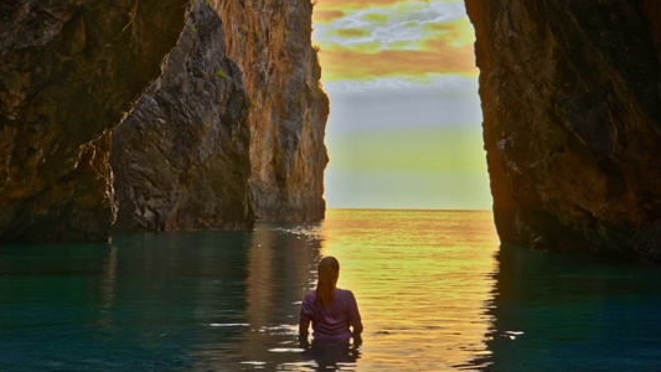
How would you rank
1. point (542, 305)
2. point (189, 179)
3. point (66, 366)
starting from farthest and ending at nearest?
point (189, 179) → point (542, 305) → point (66, 366)

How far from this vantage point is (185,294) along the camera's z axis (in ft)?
60.8

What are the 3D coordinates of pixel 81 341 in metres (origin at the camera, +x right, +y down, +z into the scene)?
(-2.96, 1.84, 12.20)

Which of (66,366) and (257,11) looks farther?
(257,11)

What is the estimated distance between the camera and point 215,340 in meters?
12.5

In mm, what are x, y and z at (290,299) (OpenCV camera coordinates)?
(-689, 1985, 17868)

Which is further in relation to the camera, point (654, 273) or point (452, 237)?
point (452, 237)

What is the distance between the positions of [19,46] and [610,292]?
58.0 ft

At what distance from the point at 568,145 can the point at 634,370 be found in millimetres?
20621

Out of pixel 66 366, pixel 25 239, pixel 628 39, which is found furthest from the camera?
pixel 25 239

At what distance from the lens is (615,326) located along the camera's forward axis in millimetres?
14263

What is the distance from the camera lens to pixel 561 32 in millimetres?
26931

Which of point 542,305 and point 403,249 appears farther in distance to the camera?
point 403,249

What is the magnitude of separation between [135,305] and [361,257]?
17390mm

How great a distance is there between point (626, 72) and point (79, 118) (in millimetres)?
17271

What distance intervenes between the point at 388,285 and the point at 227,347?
31.8 feet

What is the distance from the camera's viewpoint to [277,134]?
78934 millimetres

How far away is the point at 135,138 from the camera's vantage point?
155 feet

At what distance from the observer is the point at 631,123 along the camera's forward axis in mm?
26975

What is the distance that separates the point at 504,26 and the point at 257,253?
1071cm

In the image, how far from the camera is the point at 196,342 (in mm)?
12238

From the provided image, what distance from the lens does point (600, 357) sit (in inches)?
452

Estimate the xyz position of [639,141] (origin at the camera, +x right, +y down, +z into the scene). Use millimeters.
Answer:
(8450, -1209, 27229)
